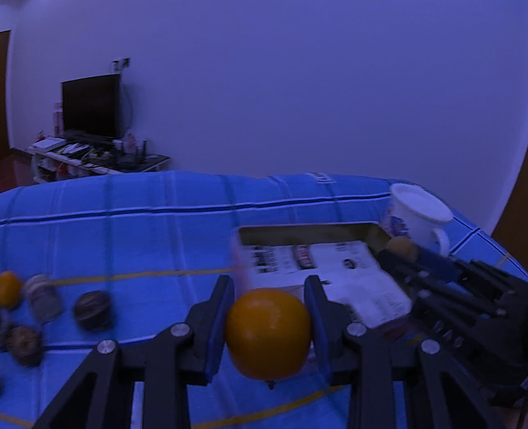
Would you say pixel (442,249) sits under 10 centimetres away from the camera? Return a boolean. false
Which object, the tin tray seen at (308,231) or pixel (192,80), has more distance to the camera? pixel (192,80)
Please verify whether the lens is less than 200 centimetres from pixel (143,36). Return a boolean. true
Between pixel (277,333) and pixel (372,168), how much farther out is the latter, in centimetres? about 106.8 centimetres
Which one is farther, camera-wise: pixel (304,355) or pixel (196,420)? pixel (196,420)
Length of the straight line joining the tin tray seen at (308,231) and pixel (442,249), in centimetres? about 17.4 centimetres
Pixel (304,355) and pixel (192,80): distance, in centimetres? about 146.4 centimetres
